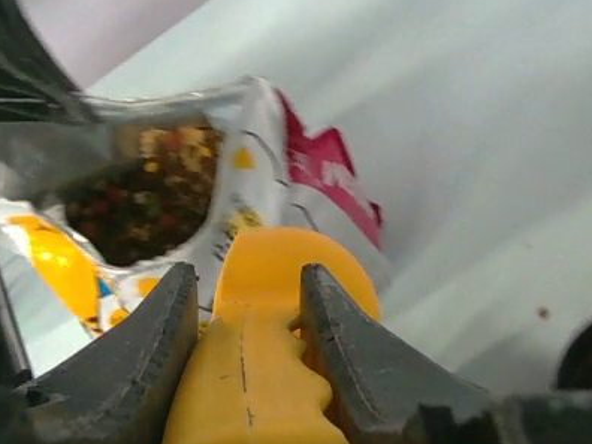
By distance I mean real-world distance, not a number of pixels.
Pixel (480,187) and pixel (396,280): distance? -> roughly 4.5 in
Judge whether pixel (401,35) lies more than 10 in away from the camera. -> yes
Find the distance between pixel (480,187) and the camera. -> roughly 23.3 in
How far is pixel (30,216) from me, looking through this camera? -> roughly 15.2 in
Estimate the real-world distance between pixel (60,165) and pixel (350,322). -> roughly 13.9 in
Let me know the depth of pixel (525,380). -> roughly 19.9 in
